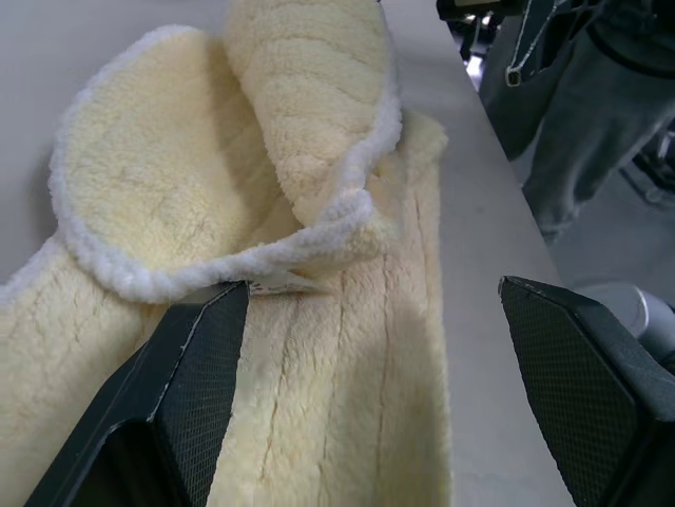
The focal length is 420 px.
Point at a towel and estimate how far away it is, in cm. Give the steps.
Position in the image: (176, 208)
Opposite edges: (38, 252), (437, 252)
Span in pixels = 437 - 38 = 399 px
True span ~ 12.7 cm
Distance from the camera = focal length * true span / span in pixels = 420 * 12.7 / 399 = 13.4 cm
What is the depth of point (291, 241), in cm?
10.0
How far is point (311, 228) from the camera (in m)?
0.102
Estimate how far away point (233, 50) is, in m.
0.147
